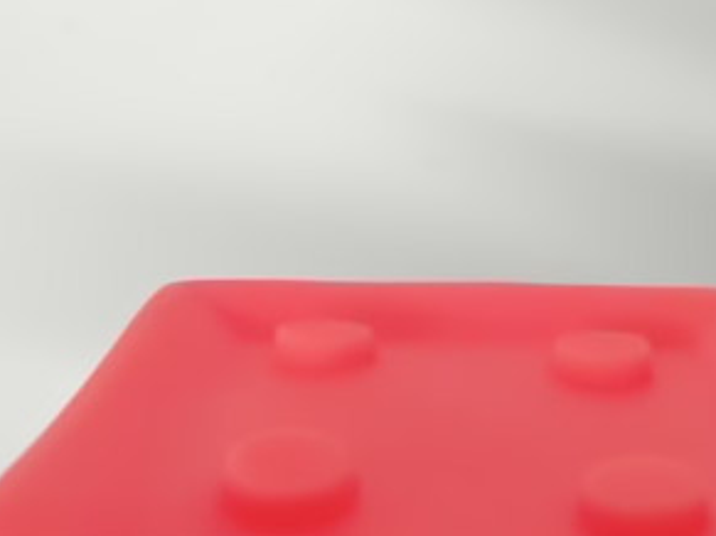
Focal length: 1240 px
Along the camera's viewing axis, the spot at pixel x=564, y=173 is 0.23 m out.
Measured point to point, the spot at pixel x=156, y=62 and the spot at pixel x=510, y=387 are 0.17 m apart.
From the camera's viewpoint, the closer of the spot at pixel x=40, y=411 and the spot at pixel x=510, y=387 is the spot at pixel x=510, y=387.
